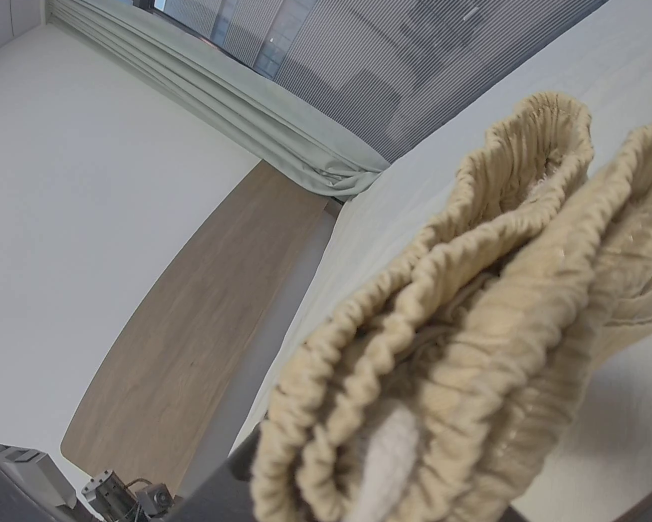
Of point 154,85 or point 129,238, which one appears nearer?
point 129,238

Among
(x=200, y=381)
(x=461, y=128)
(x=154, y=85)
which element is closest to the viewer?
(x=461, y=128)

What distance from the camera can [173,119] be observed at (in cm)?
109.0

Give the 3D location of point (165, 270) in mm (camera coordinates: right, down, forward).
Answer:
(-578, 37, 854)

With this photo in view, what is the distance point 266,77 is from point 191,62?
35.4 centimetres

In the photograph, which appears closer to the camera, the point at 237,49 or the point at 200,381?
the point at 200,381

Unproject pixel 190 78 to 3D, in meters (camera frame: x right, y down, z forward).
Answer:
(-0.631, -0.817, 0.950)

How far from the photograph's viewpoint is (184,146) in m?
1.07

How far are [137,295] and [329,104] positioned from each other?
108.3cm

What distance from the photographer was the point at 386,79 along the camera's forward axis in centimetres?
88.3

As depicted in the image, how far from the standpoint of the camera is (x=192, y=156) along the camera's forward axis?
1.07m

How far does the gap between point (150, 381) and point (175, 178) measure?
31.39 inches

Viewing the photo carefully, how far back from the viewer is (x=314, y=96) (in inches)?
40.60

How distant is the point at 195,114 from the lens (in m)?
1.13

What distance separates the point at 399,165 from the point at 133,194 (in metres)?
1.08

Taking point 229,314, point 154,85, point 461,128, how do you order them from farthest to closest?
point 154,85, point 229,314, point 461,128

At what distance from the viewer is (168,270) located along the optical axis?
33.80 inches

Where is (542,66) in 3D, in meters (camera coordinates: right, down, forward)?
(0.561, -0.504, 0.434)

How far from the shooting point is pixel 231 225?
1022 mm

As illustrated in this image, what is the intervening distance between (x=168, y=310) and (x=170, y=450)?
1.509ft

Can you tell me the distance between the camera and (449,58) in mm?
738

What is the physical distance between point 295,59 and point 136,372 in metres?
1.32

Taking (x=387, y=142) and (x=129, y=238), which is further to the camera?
(x=387, y=142)
